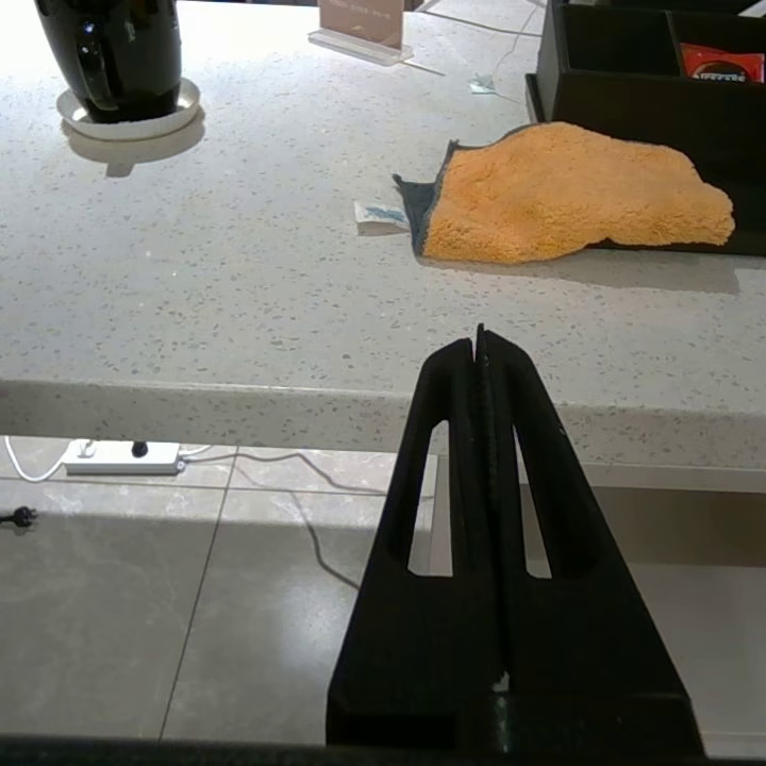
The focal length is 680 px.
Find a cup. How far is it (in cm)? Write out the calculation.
Position in the image: (112, 35)
Opposite edges: (57, 61), (180, 61)
Apparent size = 180 - 57 = 123 px
Real size: about 7.8 cm
Depth = focal length * real size / apparent size = 680 * 7.8 / 123 = 43.1 cm
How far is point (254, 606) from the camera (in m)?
1.23
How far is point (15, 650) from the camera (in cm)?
116.7
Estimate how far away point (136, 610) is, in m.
1.22
